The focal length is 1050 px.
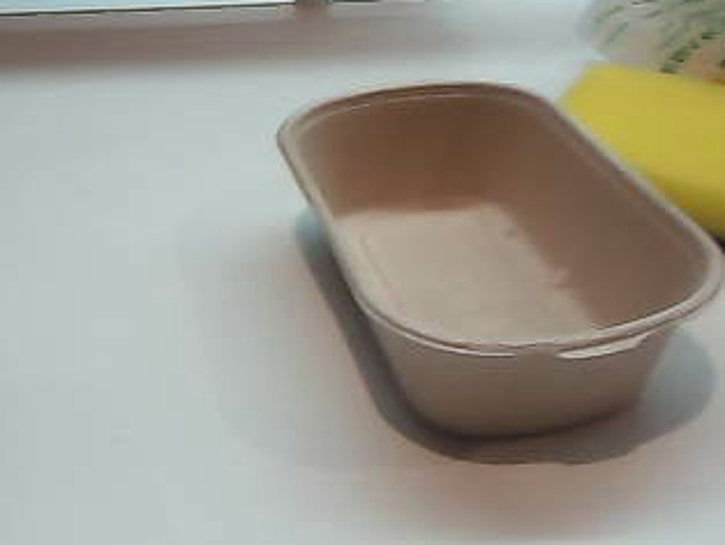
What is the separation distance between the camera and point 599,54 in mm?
549

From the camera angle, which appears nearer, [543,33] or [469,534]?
[469,534]

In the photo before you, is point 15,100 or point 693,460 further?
point 15,100

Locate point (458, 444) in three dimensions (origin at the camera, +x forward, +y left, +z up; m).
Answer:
(0.325, -0.030, -0.053)

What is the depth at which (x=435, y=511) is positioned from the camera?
0.988 ft

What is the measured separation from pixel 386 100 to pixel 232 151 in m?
0.098

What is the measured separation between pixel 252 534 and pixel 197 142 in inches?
10.46

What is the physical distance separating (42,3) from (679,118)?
450 mm

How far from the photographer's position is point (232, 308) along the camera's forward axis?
0.390 m

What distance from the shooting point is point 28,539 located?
29.2 cm

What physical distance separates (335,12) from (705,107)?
30.1cm

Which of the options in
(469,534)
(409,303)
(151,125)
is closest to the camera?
(469,534)

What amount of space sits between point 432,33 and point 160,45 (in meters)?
0.164

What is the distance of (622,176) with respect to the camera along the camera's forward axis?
36.8 centimetres

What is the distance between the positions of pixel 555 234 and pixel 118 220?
18.4cm

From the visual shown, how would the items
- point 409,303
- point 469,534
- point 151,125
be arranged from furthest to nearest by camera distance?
point 151,125, point 409,303, point 469,534

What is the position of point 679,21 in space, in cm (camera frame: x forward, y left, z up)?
(50.9, -14.9, 11.8)

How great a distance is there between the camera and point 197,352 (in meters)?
0.367

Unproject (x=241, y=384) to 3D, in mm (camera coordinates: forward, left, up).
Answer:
(352, 41, -38)

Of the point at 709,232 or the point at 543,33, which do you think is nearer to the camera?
the point at 709,232

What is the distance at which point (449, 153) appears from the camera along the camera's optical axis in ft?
1.474

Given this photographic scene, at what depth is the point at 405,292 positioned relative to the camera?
398 millimetres

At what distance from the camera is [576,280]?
38.8 centimetres
